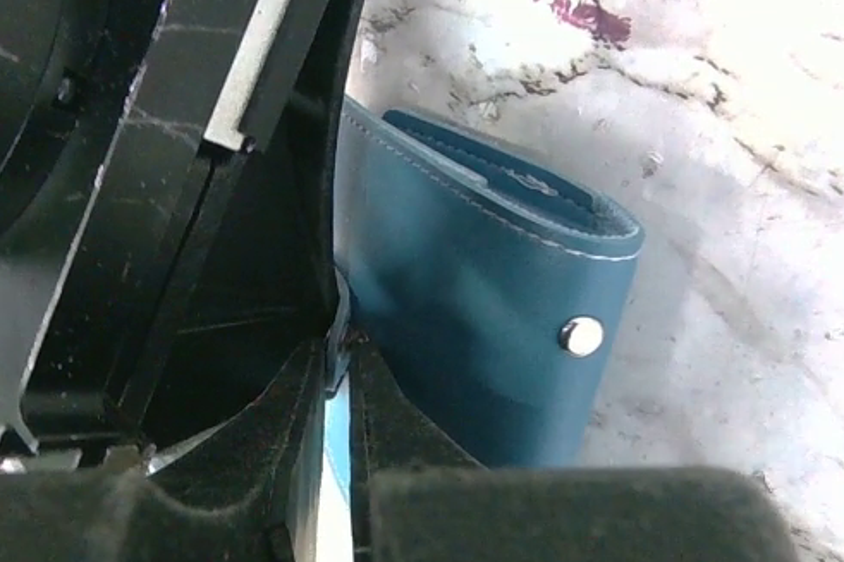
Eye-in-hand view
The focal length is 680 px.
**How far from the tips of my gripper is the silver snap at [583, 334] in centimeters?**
approx. 6.0 centimetres

